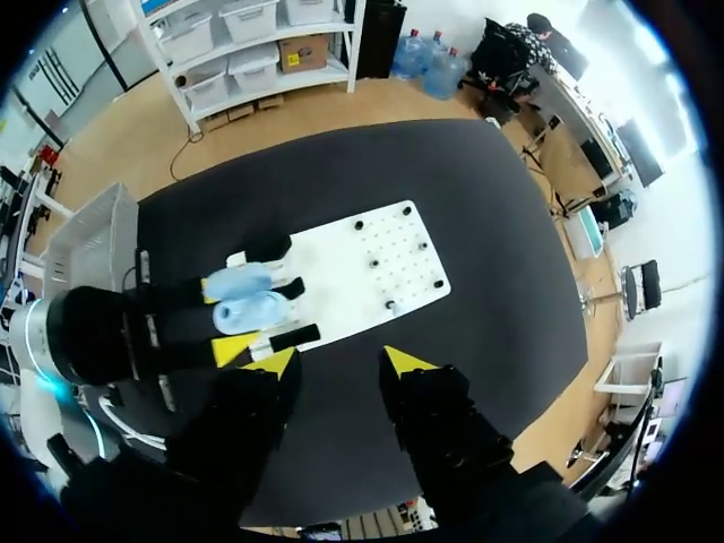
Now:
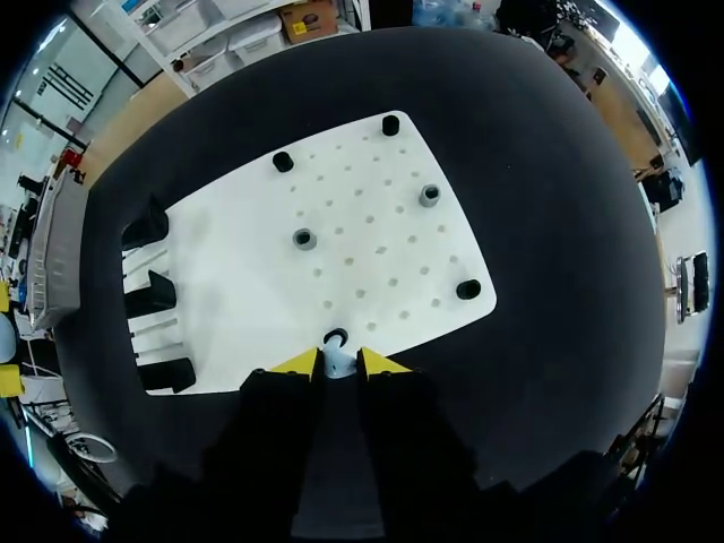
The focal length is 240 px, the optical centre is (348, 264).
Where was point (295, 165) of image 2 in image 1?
[363, 227]
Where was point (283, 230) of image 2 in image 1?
[361, 259]
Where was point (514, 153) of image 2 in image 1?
[461, 221]
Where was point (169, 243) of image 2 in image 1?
[284, 262]
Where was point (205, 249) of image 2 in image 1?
[315, 266]
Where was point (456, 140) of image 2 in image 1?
[434, 217]
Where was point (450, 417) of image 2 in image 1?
[436, 342]
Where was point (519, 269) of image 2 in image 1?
[460, 277]
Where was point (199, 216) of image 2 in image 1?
[307, 247]
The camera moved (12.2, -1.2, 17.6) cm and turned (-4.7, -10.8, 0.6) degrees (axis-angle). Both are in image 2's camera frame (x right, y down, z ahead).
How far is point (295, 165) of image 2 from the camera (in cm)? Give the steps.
Match in image 1: (363, 227)
Lens distortion: too large to triangulate
Estimated depth ≈ 15.6 cm
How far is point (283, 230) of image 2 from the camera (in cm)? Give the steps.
Match in image 1: (361, 259)
Lens distortion: small
With the camera's turn undone = (361, 259) rotated by (4.7, 10.8, -0.6) degrees = (407, 238)
Shift in x = 407 − 283 = 124 px
Pixels from centre = 407 − 348 = 59 px
Depth = (focal length × move right − pixels from centre × move ahead) ÷ shift = (240 × 12.2 − 59 × 17.6) ÷ 124 = (2928 − 1038.4) ÷ 124 = 1889.6 ÷ 124 = 15.2 cm
